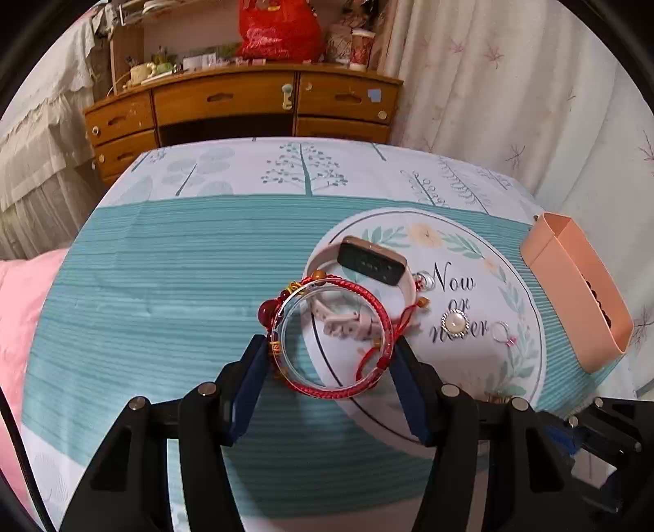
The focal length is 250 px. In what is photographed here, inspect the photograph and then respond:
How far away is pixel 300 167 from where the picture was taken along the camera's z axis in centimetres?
24.7

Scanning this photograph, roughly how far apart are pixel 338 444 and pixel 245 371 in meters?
0.06

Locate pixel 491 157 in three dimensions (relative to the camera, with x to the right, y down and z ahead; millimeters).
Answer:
(396, -286, 456)

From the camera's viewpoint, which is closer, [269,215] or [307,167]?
[269,215]

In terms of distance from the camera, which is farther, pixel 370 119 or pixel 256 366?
pixel 370 119

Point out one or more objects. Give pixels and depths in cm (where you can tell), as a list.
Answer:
- watch [370,262]: 15.5 cm
- clear glossy bangle [333,339]
- red woven cord bracelet [370,300]
- matt printed cloth [196,295]: 14.2 cm
- varnished wooden desk [245,102]: 63.3 cm

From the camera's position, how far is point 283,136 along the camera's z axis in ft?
2.53

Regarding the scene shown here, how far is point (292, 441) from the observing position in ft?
0.33

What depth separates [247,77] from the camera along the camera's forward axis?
1.859 feet

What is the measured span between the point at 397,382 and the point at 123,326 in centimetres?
16.1

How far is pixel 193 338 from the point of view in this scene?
4.91 inches

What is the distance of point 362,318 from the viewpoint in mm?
132

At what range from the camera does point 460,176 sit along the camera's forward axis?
0.984 ft

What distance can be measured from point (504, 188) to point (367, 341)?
14.73 inches

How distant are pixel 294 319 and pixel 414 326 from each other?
73mm

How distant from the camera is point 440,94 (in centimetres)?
49.5

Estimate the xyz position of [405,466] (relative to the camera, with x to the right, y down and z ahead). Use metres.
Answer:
(0.040, 0.094, 0.095)
